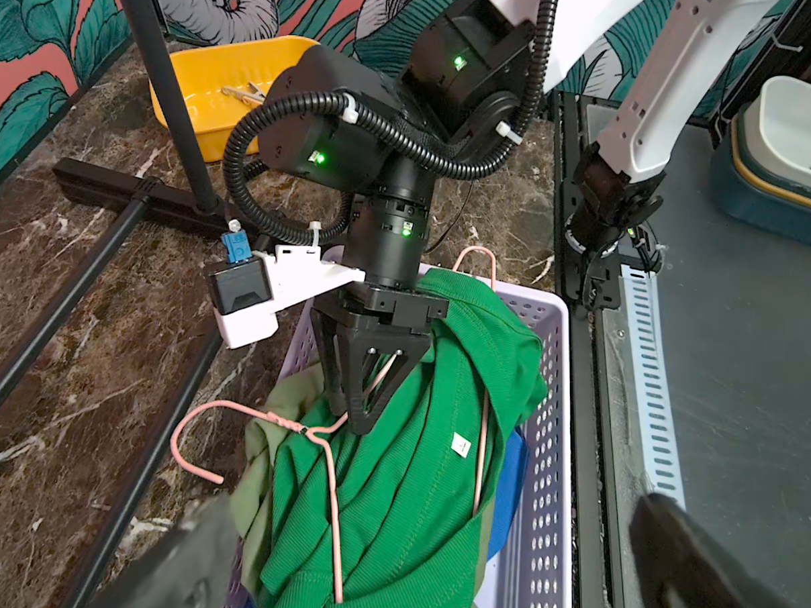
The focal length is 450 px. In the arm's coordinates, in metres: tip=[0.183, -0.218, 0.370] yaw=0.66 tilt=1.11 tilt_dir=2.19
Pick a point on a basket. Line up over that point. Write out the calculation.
Basket: at (526, 593)
Spot straight below the gripper: (397, 583)
Offset right in the image ≈ 0.112 m
Offset up in the image ≈ -0.002 m
Image right, in the arm's axes = (cos(yaw), sin(yaw)) = (cos(0.66), sin(0.66)) = (0.790, 0.613)
Image up, in the arm's axes = (-sin(yaw), cos(yaw)) = (-0.613, 0.790)
Move = offset right × image right + offset up × image up = 0.112 × (0.790, 0.613) + (-0.002) × (-0.613, 0.790) = (0.090, 0.067) m
Goal = tip + move = (0.183, -0.218) + (0.090, 0.067) = (0.273, -0.151) m
Length of the move = √(0.090² + 0.067²) = 0.112 m
Already lined up (within 0.02 m)? 0.112 ≥ 0.02, so no
